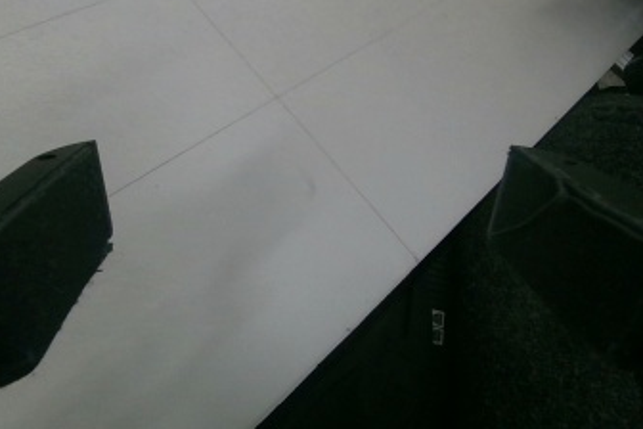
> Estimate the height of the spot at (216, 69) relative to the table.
about 0.0 cm
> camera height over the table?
about 16.7 cm
